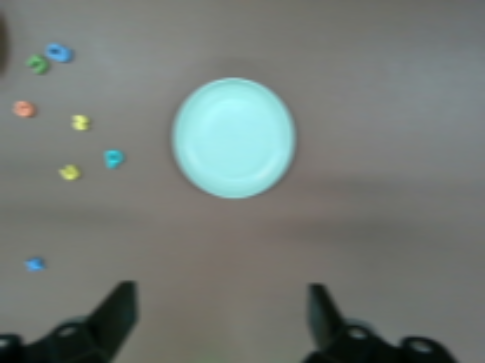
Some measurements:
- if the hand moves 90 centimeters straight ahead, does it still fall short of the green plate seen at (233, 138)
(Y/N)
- N
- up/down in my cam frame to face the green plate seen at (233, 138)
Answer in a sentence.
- The gripper, to aim squarely at the green plate seen at (233, 138), must move in the image up.
